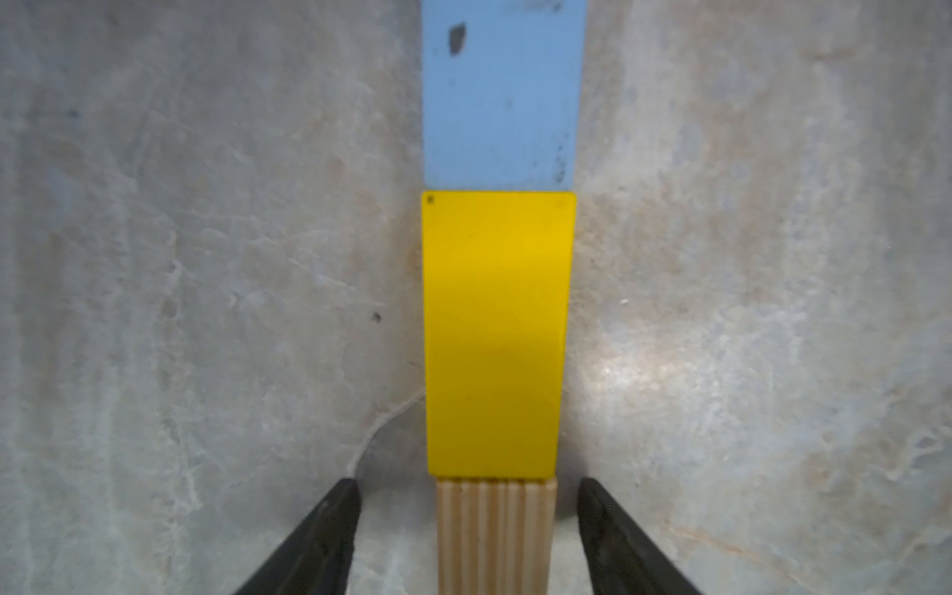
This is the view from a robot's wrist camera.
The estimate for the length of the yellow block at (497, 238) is 6 cm.
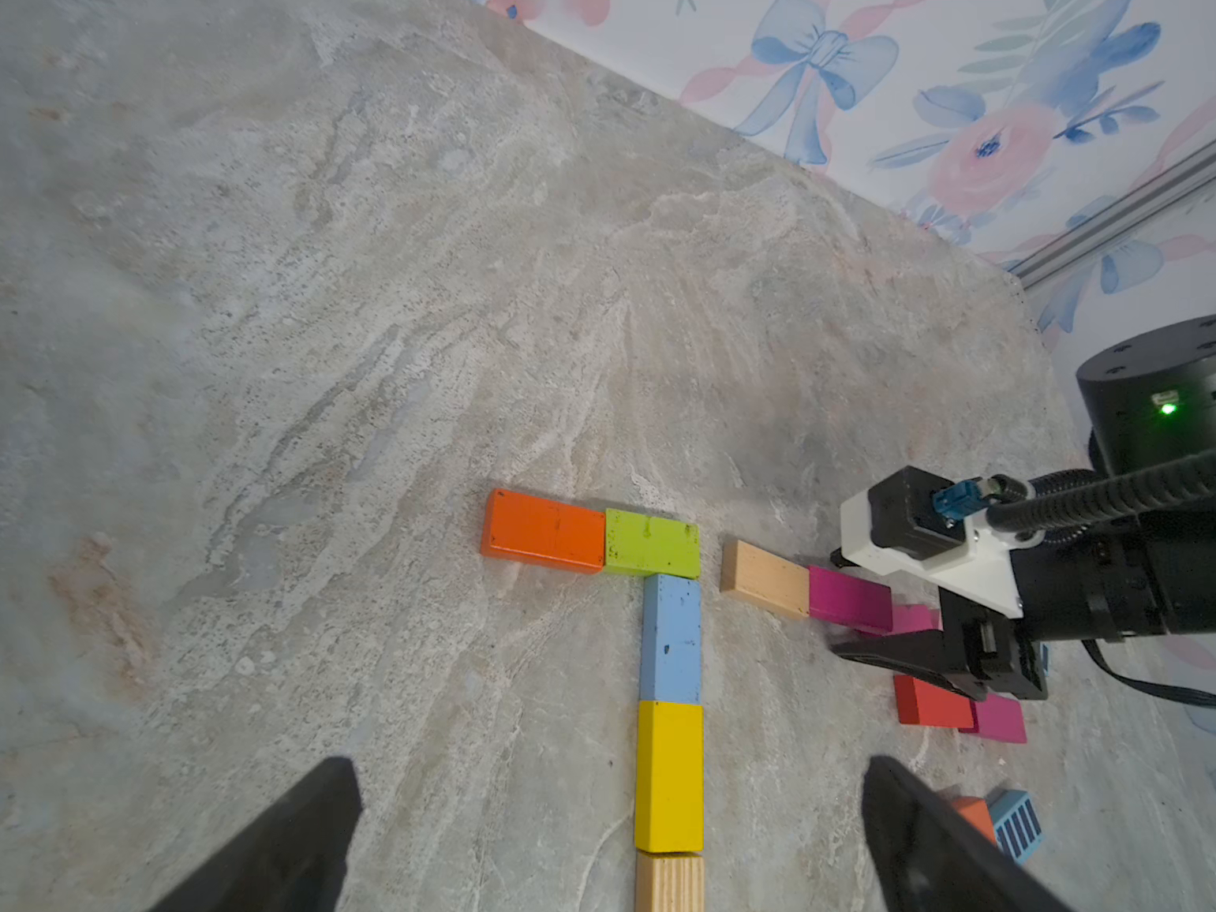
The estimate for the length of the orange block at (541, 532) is 6 cm.
